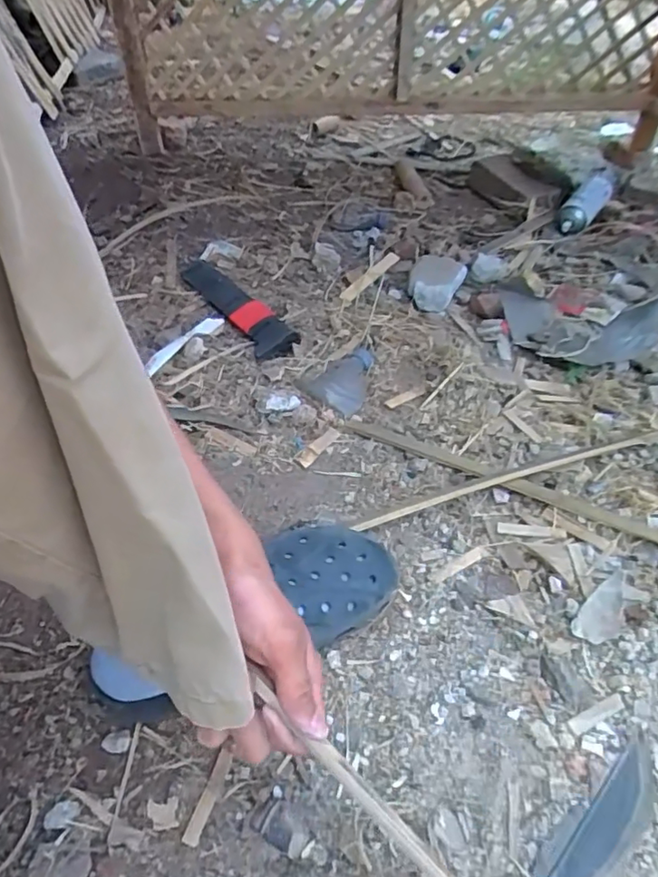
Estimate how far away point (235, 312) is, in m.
0.918
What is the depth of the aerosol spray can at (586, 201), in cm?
119.5
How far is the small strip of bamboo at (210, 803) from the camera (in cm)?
44.7
